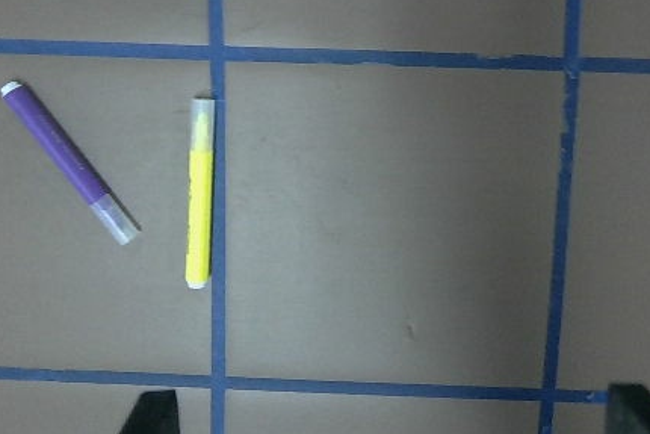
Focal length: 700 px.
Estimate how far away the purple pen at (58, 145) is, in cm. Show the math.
True size ~ 13.2 cm
Edge pixels: (9, 83), (131, 237)
Apparent size = sqrt((131 - 9)**2 + (237 - 83)**2) = 196 px
Distance from the camera = focal length * true size / apparent size = 700 * 13.2 / 196 = 47.1 cm
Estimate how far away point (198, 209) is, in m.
0.483
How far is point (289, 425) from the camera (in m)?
0.520
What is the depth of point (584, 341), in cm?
50.7
